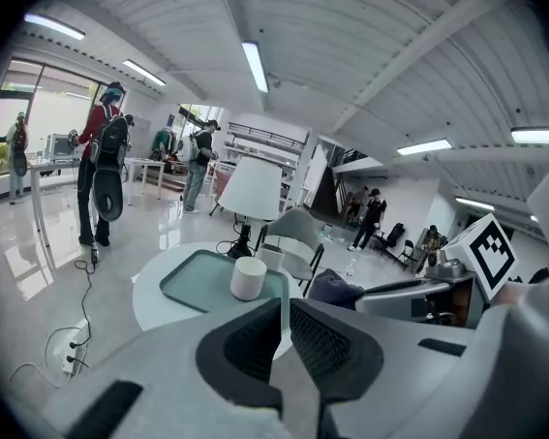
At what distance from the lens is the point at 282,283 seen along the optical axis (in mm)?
471

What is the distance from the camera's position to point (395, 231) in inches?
145.82

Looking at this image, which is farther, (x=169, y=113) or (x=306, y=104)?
(x=169, y=113)

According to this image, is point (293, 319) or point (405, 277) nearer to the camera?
point (293, 319)

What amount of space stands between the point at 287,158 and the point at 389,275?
3.810 meters

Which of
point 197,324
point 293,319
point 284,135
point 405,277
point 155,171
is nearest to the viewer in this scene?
point 197,324

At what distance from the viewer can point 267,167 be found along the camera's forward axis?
0.425m

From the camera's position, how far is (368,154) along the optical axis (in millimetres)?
3481

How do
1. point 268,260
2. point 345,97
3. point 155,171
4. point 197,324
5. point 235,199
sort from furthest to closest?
point 155,171 > point 345,97 > point 268,260 > point 235,199 > point 197,324

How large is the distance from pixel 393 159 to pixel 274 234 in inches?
173.32

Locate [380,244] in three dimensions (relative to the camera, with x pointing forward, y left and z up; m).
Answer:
(4.044, -3.431, -0.796)

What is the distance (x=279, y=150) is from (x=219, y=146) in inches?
63.09

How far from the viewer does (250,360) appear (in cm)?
6.5

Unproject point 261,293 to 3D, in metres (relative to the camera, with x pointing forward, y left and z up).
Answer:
(0.400, 0.039, -0.215)

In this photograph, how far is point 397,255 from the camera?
355.5 cm

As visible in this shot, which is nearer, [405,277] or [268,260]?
[268,260]

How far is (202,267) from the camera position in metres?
0.429

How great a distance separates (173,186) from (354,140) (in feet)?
16.245

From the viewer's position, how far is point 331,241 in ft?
11.487

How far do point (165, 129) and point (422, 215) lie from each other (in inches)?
320.37

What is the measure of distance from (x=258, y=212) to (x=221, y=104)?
4430 mm

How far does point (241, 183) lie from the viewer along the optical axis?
42.3 centimetres

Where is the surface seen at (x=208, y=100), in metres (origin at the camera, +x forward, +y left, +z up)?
(3.271, 1.837, 3.257)
